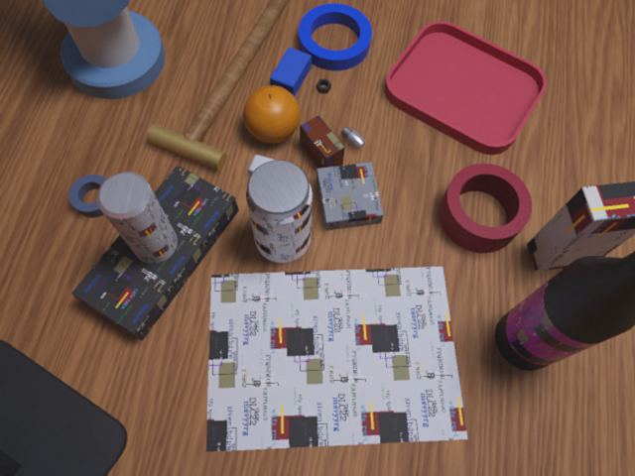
### Does the jar at <280, 210> lie beyond 100 centimetres of the camera?
No

### Does the box at <349, 195> lie beyond 100 centimetres of the camera?
No

### Does the spot at pixel <555, 444> lie beyond 130 centimetres of the camera?
No

### Does the spot at pixel <424, 342> lie beyond 35 centimetres of the camera?
Yes

### Does the spot at pixel <58, 399> lie beyond 39 centimetres of the camera?
Yes

